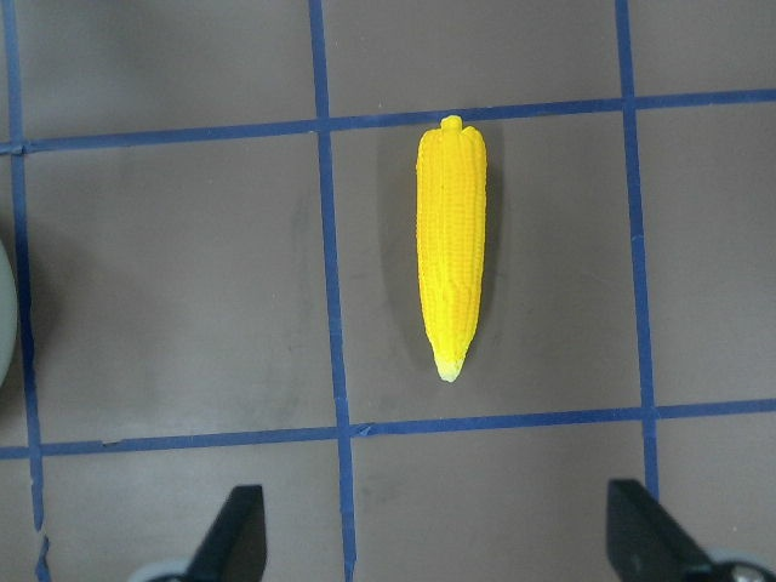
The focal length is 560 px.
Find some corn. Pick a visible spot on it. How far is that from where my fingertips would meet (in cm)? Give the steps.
Where the fingertips would meet: pixel (432, 495), depth ≈ 16.0 cm
Corn: pixel (451, 150), depth ≈ 38.4 cm
Forward = object depth - fingertip depth = 38.4 - 16.0 = 22.4 cm
Right of the fingertips ≈ 3.0 cm
Down from the fingertips ≈ -15.5 cm
Total distance = √(forward² + right² + down²) = √(22.4² + 3.0² + (-15.5)²) = 27.4 cm
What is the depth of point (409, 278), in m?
0.432
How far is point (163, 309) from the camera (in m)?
0.435
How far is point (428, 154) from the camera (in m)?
0.392
